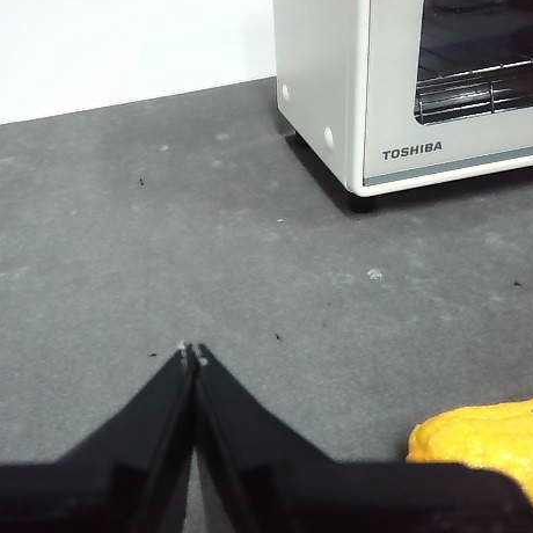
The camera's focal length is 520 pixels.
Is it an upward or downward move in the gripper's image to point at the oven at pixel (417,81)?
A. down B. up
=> B
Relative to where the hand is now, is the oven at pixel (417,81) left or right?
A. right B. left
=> A
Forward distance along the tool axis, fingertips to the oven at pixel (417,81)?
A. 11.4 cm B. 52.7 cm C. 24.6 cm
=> C
